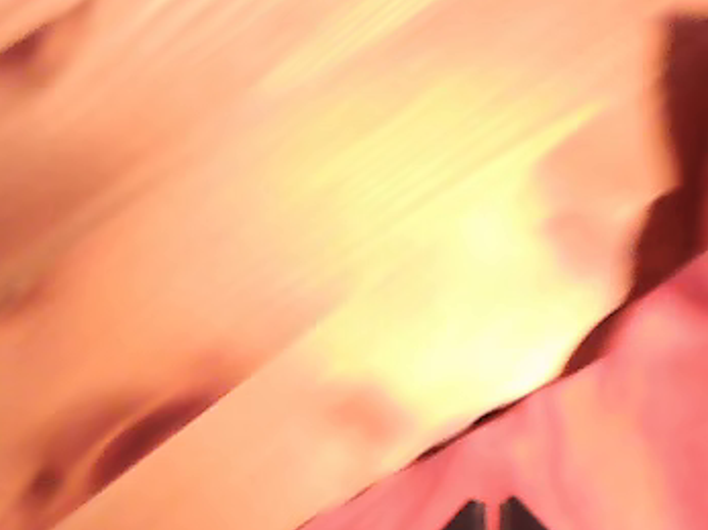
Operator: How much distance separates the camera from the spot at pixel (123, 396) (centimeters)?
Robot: 20.4 cm
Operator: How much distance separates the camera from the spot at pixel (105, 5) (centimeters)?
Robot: 22.6 cm
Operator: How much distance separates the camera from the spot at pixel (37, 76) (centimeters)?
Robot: 22.1 cm
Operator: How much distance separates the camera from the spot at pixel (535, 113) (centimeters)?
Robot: 22.5 cm
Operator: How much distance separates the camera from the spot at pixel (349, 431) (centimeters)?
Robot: 20.4 cm
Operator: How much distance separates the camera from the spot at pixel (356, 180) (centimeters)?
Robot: 21.9 cm
